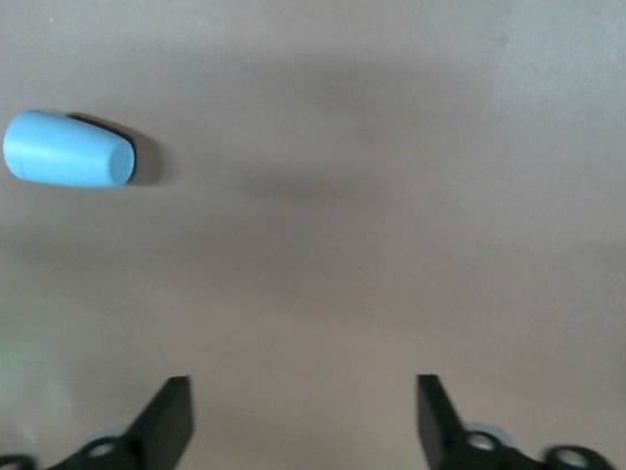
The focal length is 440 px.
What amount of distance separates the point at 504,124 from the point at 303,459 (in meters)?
0.50

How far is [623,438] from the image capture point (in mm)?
459

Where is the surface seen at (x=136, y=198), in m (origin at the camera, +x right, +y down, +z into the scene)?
(-0.210, -0.043, 0.530)

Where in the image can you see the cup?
[68, 151]

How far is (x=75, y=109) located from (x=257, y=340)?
1.135 feet

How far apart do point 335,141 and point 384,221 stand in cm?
9.5

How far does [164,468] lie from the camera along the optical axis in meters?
0.13

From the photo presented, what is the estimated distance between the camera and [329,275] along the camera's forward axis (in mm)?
490

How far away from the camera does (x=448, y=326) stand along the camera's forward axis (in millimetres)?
471

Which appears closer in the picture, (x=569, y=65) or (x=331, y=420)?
(x=569, y=65)

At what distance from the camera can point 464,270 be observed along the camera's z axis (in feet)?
1.45

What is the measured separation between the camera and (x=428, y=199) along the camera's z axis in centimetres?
42.7

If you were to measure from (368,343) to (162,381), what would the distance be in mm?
316

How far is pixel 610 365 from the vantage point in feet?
1.42

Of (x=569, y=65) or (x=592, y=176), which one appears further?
(x=592, y=176)

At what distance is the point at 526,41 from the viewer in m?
0.35

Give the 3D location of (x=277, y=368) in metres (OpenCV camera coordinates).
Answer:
(-0.044, 0.170, 0.563)

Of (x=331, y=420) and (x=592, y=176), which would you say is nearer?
(x=592, y=176)
